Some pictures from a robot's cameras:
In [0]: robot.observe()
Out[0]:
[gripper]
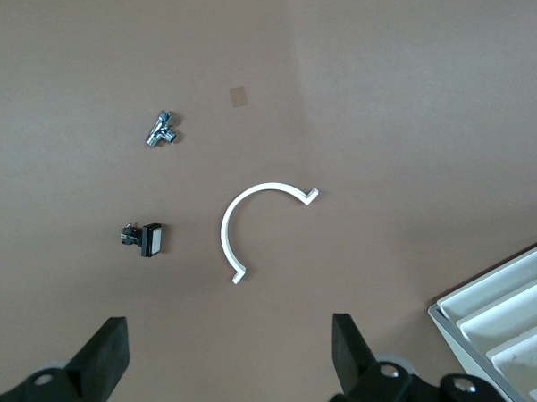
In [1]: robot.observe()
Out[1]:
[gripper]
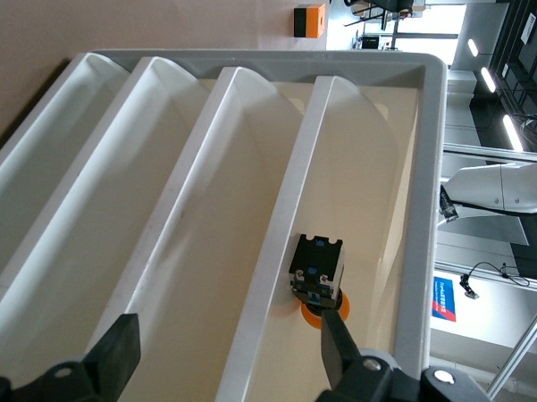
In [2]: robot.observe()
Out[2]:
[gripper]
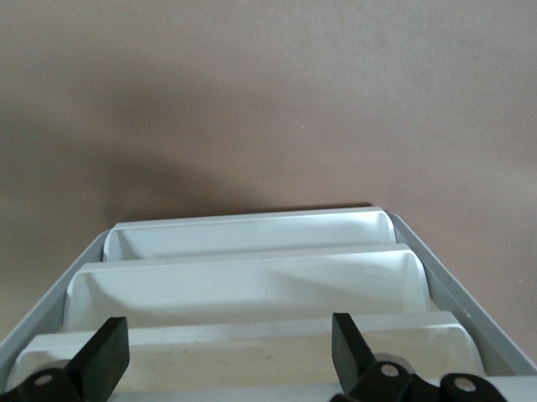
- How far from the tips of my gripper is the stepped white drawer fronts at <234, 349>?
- 0.042 m
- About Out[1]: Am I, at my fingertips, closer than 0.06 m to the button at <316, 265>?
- no
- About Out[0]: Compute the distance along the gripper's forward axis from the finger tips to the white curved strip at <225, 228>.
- 0.384 m
